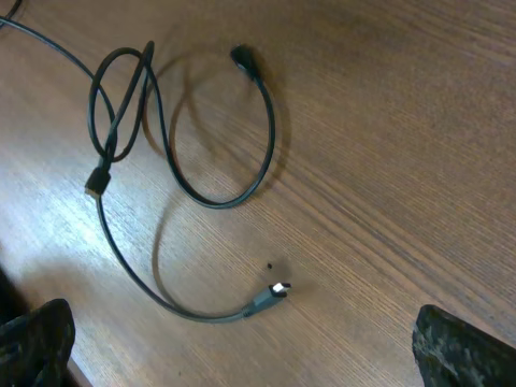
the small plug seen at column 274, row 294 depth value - 12 inches
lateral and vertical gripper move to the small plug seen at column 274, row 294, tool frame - 1 inch right, 5 inches down
